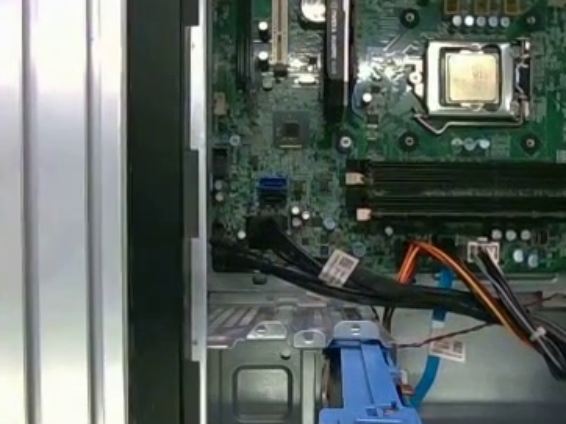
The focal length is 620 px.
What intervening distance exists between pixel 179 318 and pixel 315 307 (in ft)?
0.432

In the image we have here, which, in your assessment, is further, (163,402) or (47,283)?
(47,283)

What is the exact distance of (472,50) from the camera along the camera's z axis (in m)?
0.375

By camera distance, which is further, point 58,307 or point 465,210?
point 58,307

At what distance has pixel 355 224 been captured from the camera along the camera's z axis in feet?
1.228

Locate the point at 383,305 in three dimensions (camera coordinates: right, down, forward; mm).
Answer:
(53, 49, 319)

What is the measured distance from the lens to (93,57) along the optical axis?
409mm

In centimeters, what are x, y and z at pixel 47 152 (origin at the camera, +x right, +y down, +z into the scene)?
(-14.8, -3.7, 40.7)

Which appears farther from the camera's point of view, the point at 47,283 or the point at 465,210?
the point at 47,283

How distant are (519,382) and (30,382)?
314mm

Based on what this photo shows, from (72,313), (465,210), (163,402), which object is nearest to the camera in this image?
(163,402)

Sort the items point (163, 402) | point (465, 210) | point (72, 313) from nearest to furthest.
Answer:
point (163, 402) < point (465, 210) < point (72, 313)

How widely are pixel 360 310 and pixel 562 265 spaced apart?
139 millimetres

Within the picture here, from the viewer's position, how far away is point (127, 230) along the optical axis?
22.2 centimetres

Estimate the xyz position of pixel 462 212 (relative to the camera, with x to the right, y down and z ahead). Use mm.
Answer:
(107, 0, 365)

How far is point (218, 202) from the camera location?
378 mm

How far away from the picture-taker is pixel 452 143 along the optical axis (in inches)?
14.82

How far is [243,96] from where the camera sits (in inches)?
15.04

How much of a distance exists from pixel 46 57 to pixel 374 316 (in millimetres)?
264

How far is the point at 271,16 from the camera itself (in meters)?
0.380

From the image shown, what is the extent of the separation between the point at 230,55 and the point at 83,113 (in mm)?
103

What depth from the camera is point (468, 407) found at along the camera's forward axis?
386 mm

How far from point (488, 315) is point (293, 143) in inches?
6.01
